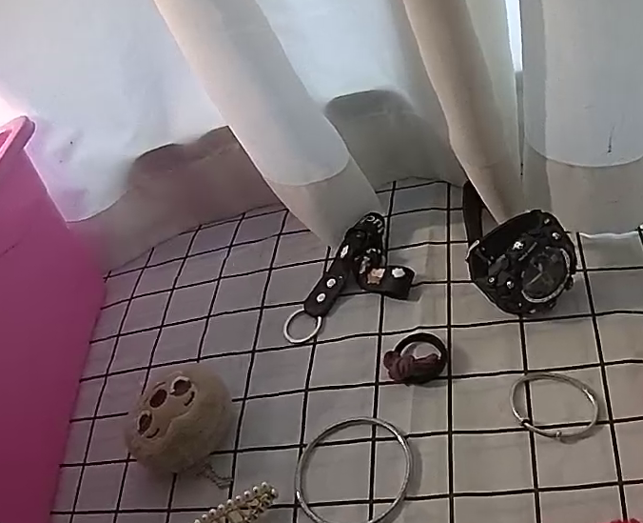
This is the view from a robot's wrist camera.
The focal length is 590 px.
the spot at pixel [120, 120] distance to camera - 48.9 cm
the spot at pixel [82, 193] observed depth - 50.7 cm
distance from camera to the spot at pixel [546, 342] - 34.5 cm
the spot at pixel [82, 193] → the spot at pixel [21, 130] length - 10.4 cm
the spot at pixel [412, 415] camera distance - 33.9 cm
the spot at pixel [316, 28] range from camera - 41.5 cm
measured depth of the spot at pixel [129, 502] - 37.1 cm
